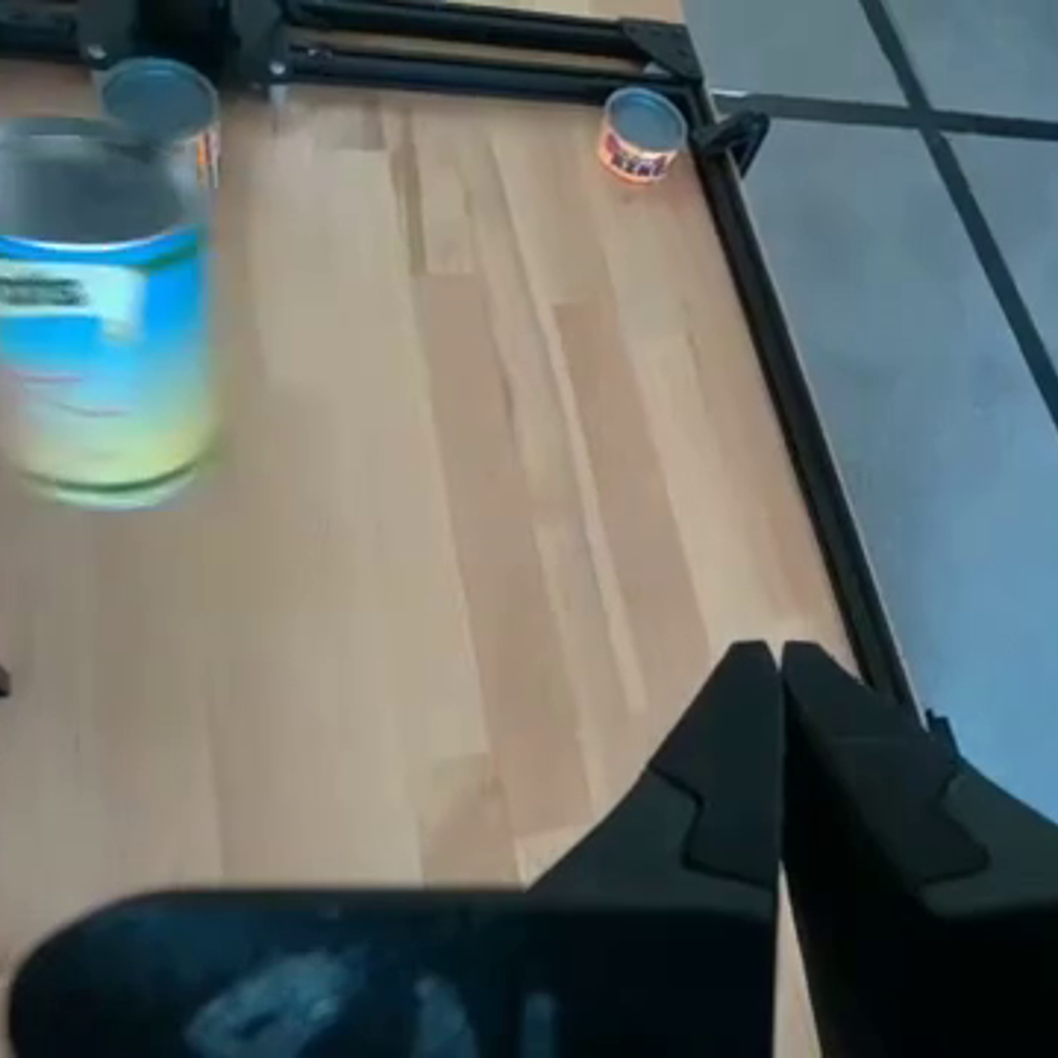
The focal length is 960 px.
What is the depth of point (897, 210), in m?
2.17
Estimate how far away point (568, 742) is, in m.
0.54
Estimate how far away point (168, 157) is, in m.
0.28
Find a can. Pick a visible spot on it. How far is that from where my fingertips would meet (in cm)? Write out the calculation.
Where the fingertips would meet: pixel (763, 680), depth ≈ 10.9 cm
Can: pixel (83, 221), depth ≈ 25.2 cm
Forward = object depth − fingertip depth = 25.2 − 10.9 = 14.3 cm
Right of the fingertips ≈ -16.7 cm
Down from the fingertips ≈ -9.7 cm
Straight-line distance = √(forward² + right² + down²) = √(14.3² + (-16.7)² + (-9.7)²) = 24.0 cm
